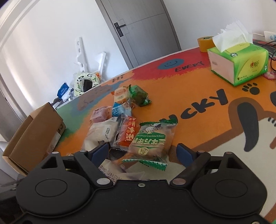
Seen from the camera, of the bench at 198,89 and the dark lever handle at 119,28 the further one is the dark lever handle.
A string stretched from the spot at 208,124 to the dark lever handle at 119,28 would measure 182.8 centimeters.
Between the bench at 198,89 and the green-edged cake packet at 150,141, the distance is 15.3 centimeters.
